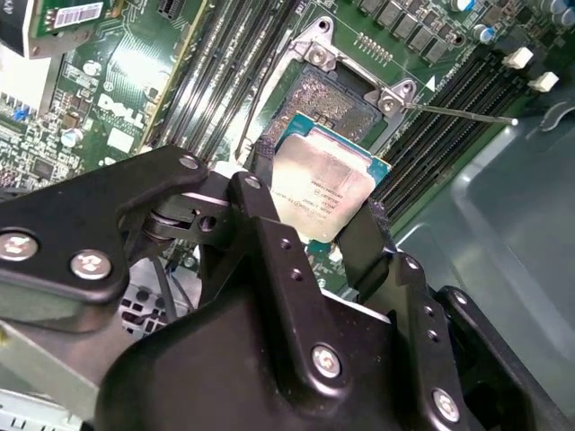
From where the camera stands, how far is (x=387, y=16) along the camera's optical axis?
0.166m

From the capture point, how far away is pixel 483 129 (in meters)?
0.204

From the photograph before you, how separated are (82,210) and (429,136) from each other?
0.617 feet

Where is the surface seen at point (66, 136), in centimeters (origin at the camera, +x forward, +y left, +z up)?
(20.9, 12.9, 4.6)

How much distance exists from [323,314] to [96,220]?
0.161 feet

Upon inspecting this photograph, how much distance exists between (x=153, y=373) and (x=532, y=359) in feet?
0.485

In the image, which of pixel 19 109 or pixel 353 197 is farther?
pixel 19 109

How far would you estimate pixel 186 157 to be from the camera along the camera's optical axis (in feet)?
0.351

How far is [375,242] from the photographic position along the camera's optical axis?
5.23 inches

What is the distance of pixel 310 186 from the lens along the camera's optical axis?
0.472 ft

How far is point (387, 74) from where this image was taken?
0.619 feet

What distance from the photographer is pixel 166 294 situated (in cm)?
23.4

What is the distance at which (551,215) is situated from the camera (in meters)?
0.160

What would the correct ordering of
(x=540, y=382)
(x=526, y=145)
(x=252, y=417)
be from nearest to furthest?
1. (x=252, y=417)
2. (x=540, y=382)
3. (x=526, y=145)

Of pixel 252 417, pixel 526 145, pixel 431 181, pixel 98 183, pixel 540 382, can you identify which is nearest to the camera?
pixel 252 417

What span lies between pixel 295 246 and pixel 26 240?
0.177 feet

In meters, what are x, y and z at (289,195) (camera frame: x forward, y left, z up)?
(0.146, -0.002, 0.008)

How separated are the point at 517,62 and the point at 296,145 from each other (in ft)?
0.393

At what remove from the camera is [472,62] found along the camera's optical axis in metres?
0.180

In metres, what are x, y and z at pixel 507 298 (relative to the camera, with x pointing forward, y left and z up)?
(0.159, -0.100, -0.038)

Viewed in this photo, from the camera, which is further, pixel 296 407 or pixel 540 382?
pixel 540 382

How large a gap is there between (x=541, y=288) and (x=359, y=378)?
4.76 inches

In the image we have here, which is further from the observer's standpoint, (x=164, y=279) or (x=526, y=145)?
(x=164, y=279)
